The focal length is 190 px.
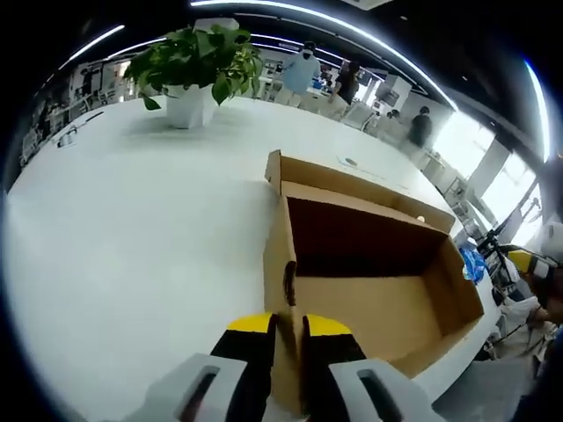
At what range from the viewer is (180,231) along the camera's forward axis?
20.0cm

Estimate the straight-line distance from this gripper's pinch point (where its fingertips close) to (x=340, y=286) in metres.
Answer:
0.091

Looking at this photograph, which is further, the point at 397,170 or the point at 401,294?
the point at 397,170

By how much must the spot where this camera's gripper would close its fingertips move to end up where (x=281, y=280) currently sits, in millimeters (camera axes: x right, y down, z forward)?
(-3, -15, -3)

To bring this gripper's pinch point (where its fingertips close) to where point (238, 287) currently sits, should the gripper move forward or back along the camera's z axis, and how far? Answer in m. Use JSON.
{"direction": "forward", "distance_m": 0.056}

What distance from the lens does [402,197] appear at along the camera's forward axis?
325 mm

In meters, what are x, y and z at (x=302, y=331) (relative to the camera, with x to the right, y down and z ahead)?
(0.007, 0.055, 0.089)

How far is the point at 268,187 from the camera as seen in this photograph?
30.4 cm

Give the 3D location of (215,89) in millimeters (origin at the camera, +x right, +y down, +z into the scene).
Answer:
(-148, -279, 272)

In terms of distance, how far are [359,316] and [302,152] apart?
1.299ft

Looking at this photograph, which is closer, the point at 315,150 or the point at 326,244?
the point at 326,244

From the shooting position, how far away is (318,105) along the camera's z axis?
2440 millimetres

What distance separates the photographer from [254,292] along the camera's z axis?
0.182 meters

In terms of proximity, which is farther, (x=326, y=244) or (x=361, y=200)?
(x=361, y=200)

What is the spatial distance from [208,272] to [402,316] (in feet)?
0.787

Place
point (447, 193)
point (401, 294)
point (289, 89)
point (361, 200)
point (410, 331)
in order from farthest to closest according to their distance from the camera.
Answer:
point (447, 193), point (289, 89), point (361, 200), point (401, 294), point (410, 331)

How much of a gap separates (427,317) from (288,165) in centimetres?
31.5

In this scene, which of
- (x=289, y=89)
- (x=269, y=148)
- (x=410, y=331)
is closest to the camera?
(x=410, y=331)

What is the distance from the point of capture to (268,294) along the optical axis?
0.153 meters

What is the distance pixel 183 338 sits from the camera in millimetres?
127

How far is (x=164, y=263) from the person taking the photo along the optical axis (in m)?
0.167

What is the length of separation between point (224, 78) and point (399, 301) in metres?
0.496

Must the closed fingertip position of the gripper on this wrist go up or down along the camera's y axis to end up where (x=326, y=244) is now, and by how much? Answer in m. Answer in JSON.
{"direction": "up", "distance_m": 0.034}

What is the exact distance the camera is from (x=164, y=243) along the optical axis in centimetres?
18.2

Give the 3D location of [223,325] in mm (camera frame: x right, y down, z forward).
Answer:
(-62, 91, 149)

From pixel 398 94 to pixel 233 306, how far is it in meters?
4.063

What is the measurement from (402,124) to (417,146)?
1.673 feet
